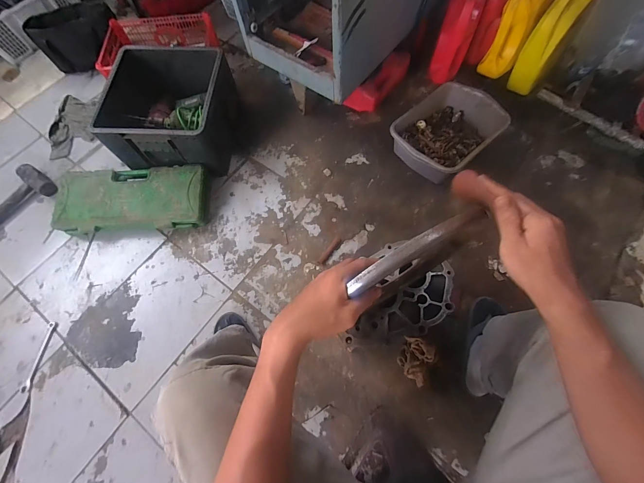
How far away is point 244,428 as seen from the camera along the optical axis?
281 mm

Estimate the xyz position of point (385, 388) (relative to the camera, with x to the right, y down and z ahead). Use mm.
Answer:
(169, 389, 762)

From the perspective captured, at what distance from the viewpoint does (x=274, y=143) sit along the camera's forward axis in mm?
1090

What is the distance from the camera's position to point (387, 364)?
783mm

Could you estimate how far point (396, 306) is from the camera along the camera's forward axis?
59.2cm

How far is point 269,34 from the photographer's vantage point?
38.51 inches

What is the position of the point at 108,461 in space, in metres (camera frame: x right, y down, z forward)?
(-0.540, 0.559, 0.733)

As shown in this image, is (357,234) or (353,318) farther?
(357,234)

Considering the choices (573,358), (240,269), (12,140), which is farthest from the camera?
(12,140)

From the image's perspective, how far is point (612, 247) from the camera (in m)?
0.902

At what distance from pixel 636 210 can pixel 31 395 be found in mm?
1898

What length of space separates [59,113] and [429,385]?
166.0 cm

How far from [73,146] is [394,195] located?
1.238 metres

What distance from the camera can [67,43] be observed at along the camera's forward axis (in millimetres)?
1142

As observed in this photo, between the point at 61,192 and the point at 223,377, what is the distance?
99.9cm

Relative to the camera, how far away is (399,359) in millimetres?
776

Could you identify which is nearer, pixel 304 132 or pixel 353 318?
pixel 353 318

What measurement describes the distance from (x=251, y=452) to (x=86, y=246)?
1019mm

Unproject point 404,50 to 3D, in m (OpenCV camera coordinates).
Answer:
(0.293, -0.675, 1.021)

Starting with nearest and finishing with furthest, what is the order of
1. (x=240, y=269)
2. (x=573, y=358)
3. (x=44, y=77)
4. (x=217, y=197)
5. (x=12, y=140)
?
1. (x=573, y=358)
2. (x=240, y=269)
3. (x=217, y=197)
4. (x=12, y=140)
5. (x=44, y=77)

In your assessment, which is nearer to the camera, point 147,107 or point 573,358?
point 573,358

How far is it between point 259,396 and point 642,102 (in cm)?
121.7

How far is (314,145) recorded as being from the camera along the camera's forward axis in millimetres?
1064
